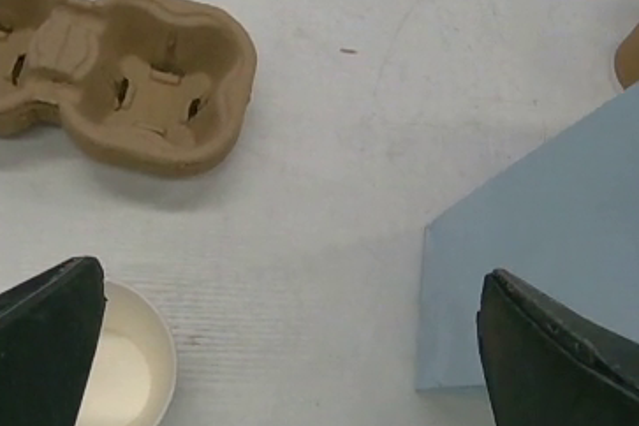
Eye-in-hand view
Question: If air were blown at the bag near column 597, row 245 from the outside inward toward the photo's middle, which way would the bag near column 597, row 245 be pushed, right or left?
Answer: Left

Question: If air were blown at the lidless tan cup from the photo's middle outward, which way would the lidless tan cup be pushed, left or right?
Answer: Left

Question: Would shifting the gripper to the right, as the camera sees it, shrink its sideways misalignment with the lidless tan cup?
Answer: No

